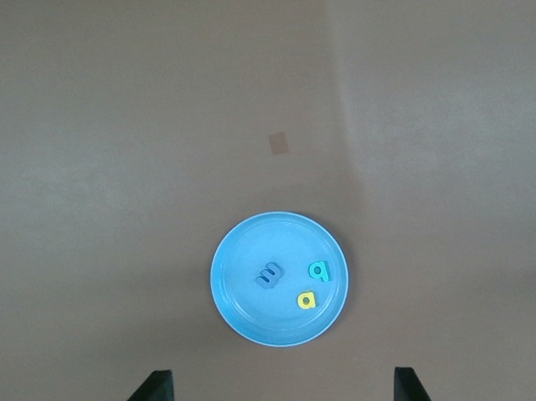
The side of the gripper that the blue plate at pixel [245, 309] is on is the left.
The forward offset of the blue plate at pixel [245, 309] from the gripper's fingertips along the gripper's axis is 386 millimetres.
